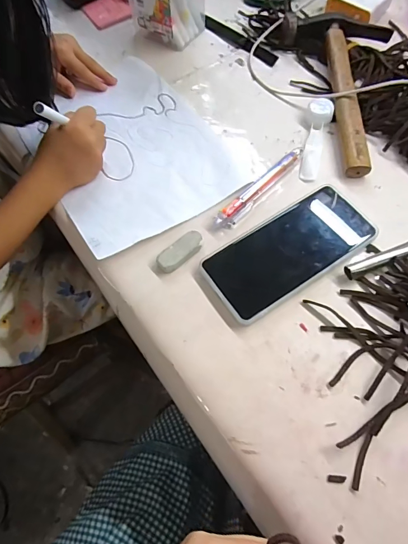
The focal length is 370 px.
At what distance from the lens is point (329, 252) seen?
1.137 ft

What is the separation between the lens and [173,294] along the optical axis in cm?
34.6

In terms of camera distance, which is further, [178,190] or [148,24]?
[148,24]

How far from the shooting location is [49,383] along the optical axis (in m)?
0.549

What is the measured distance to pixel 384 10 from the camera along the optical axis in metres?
0.517

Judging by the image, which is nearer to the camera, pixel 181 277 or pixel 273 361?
pixel 273 361

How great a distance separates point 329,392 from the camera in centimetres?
29.9

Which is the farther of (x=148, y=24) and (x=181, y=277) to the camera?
(x=148, y=24)

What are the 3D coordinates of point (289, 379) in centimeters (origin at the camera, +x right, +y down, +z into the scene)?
(7.0, 8.9, 30.3)

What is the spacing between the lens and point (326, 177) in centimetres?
39.8

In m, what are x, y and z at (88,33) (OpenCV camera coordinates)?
(-0.166, -0.340, 0.527)

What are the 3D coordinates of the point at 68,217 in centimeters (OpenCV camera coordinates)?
(-14.2, -5.7, 38.2)

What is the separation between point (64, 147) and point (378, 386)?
0.360 m

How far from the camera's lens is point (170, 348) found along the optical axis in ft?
1.054

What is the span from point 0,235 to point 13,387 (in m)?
0.273

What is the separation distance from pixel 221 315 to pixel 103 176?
20.7 centimetres

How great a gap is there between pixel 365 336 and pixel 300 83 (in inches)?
12.95

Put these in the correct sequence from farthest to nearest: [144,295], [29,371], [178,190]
1. [29,371]
2. [178,190]
3. [144,295]

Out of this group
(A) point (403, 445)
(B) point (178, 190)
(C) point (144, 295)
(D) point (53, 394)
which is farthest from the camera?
(D) point (53, 394)

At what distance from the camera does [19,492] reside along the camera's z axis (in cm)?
85.8

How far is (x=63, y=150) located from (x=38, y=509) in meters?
0.851

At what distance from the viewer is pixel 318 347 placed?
31.6 centimetres

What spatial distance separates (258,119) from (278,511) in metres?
0.400
